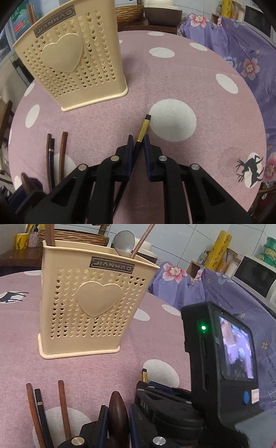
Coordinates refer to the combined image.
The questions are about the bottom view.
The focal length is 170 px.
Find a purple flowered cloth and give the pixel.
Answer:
(267, 326)

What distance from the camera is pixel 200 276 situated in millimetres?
1094

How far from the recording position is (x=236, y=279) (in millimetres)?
939

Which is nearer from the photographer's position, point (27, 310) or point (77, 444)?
point (77, 444)

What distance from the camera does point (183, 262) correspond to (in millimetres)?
1265

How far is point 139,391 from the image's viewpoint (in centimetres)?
14.9

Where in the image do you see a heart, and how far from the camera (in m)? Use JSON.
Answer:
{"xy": [91, 305], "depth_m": 0.194}

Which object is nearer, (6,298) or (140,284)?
(140,284)

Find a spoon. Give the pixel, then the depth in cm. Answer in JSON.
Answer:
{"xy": [118, 429], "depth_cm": 9.6}

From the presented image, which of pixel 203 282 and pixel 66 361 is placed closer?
pixel 66 361

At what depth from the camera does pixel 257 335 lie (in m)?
0.659

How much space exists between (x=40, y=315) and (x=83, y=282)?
0.069 metres

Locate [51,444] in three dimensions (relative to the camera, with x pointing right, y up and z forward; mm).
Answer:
(-84, -104, 121)

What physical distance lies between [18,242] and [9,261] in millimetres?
294

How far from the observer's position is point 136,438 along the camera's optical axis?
74 mm

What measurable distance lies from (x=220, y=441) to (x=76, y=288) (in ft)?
0.609

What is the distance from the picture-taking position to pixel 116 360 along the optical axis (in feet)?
0.864

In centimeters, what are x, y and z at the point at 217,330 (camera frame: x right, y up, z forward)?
(5.3, 0.5, 10.2)

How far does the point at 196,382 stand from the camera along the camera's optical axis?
10.1cm

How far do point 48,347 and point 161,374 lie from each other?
186 mm
